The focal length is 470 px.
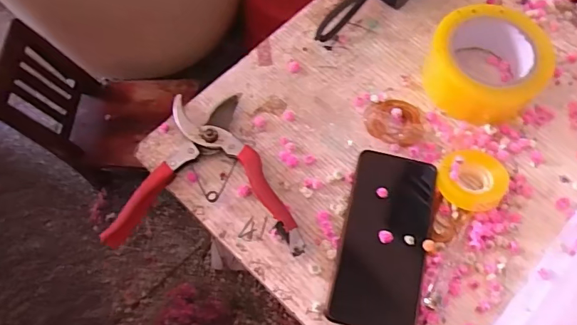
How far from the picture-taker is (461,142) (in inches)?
18.26

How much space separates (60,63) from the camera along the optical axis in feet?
3.185

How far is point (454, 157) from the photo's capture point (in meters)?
0.437

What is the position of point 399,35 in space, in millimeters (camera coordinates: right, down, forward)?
(125, -142, 525)

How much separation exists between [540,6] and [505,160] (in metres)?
0.211

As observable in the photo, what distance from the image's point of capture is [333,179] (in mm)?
450

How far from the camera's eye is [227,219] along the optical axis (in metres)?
0.437

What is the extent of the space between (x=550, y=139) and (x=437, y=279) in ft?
0.637

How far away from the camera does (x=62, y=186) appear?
112.5 centimetres

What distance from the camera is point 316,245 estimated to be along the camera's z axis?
1.387 feet

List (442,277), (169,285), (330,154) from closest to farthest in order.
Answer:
(442,277) < (330,154) < (169,285)

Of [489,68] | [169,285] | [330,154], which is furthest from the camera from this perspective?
[169,285]

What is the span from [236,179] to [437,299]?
20.9cm

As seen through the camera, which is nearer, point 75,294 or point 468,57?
point 468,57

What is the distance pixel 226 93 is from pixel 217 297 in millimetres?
612

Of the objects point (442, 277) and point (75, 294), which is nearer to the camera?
point (442, 277)

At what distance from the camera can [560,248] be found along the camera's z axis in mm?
416

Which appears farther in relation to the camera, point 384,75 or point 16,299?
point 16,299

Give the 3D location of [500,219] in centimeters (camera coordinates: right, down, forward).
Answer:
(19.5, 5.2, 42.8)

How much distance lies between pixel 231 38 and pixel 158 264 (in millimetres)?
640

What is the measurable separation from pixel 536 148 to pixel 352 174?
187 mm

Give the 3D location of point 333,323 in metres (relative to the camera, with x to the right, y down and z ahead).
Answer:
(0.038, 0.136, 0.395)

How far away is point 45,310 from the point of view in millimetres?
1030
